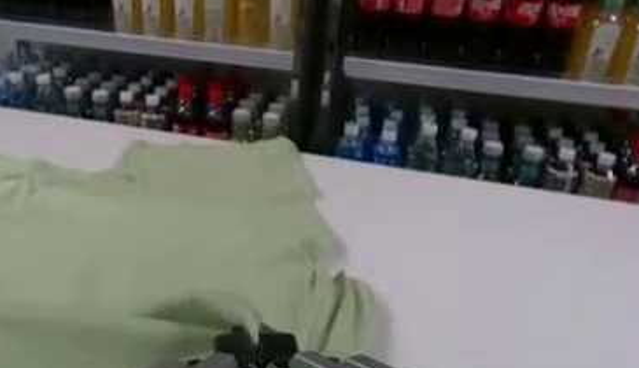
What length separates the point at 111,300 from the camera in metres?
0.36

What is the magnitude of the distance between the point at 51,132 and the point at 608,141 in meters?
1.19

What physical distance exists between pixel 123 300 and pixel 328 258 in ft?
0.49

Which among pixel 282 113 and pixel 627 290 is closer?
pixel 627 290

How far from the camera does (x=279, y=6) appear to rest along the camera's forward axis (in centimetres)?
124.8

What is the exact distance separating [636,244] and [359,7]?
85.2 centimetres

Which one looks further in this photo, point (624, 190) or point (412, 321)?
point (624, 190)

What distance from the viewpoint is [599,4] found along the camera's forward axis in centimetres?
118.7

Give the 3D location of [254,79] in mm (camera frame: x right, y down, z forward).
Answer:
(-170, -267, 1501)

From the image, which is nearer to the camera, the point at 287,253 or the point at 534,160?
the point at 287,253

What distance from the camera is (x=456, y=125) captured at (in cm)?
134.4

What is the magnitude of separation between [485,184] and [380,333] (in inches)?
9.58

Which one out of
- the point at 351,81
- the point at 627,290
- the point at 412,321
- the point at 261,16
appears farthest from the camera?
the point at 351,81

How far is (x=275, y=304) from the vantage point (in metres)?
0.37

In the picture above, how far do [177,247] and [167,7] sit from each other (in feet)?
3.30

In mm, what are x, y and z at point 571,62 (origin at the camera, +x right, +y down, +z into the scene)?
(493, -239, 1240)

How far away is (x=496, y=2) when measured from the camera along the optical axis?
1.20 meters

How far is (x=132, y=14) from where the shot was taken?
1.29 meters

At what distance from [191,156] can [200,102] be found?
0.87m

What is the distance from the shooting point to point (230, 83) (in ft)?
4.71

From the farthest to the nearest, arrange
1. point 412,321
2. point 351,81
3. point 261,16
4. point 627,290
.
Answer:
point 351,81, point 261,16, point 627,290, point 412,321

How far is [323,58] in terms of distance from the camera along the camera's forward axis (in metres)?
1.18

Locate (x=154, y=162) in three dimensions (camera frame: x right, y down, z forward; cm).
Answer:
(-15.2, -2.0, 52.2)
